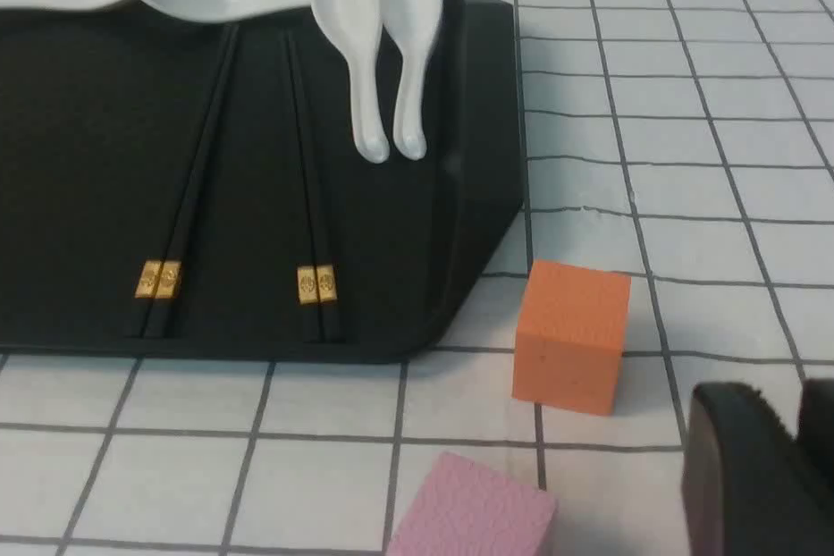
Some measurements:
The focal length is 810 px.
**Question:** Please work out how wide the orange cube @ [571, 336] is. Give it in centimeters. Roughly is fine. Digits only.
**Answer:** 3

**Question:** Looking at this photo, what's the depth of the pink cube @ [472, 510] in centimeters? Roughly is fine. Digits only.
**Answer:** 21

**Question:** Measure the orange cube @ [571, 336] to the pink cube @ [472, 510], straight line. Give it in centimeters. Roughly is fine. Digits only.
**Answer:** 6

